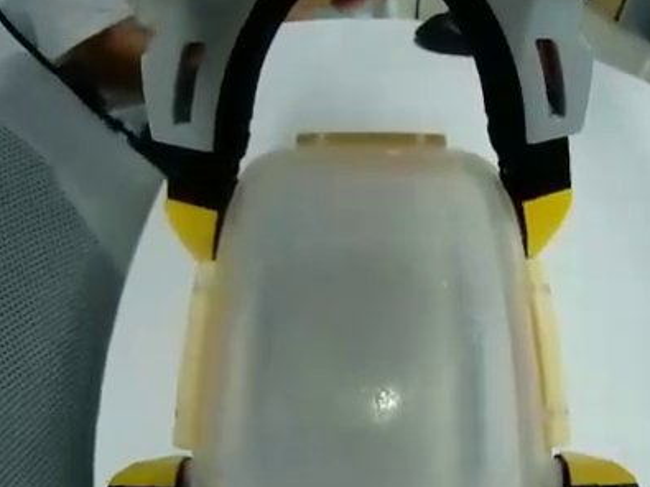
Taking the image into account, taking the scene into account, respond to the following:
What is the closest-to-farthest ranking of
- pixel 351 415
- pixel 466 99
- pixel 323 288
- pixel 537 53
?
pixel 537 53
pixel 351 415
pixel 323 288
pixel 466 99

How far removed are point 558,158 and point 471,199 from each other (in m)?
0.04

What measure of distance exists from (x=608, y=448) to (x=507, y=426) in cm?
10.8

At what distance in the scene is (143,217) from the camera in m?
0.24

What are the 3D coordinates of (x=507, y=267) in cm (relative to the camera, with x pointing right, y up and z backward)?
(6.6, -0.7, -11.5)

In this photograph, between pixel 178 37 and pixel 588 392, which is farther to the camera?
pixel 588 392

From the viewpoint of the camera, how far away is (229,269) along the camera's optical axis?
0.409 ft

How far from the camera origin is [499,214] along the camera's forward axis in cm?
12.3

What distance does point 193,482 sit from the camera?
79 millimetres

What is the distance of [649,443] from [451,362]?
16.2cm

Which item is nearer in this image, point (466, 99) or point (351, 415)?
point (351, 415)

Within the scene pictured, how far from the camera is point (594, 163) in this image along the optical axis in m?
0.22

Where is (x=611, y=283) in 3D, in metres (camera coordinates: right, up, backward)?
(0.179, -0.019, -0.165)

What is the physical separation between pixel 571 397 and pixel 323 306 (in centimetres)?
14.1

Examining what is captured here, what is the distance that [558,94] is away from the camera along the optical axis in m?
0.08

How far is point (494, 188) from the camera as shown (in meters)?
0.13

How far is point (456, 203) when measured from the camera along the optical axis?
0.13 metres

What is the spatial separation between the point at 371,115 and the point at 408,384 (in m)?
0.21

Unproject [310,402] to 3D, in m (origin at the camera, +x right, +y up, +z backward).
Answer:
(-0.005, -0.049, -0.100)

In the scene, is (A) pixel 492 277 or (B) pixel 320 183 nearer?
(A) pixel 492 277

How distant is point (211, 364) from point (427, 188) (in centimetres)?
10.3

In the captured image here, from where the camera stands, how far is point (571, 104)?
7.6cm

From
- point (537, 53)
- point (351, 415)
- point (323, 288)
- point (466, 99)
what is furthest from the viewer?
point (466, 99)
